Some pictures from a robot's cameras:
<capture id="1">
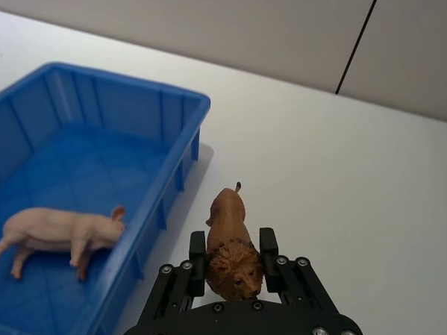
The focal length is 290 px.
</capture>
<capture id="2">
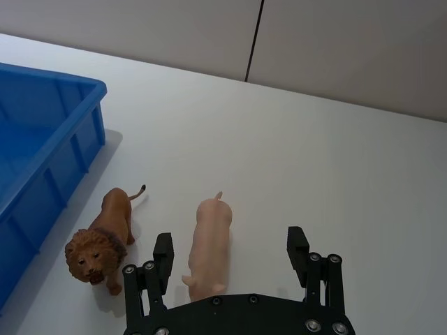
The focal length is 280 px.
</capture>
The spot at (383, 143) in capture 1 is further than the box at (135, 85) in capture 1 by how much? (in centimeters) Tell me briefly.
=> Something like 10.1 cm.
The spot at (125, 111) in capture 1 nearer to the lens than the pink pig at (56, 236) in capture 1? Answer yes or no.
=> No
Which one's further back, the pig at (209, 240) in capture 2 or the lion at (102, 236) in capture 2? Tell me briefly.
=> The pig, by depth.
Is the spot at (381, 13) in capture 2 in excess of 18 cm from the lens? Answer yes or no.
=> Yes
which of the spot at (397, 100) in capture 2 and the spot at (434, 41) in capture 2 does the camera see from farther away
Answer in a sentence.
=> The spot at (397, 100) in capture 2 is more distant.
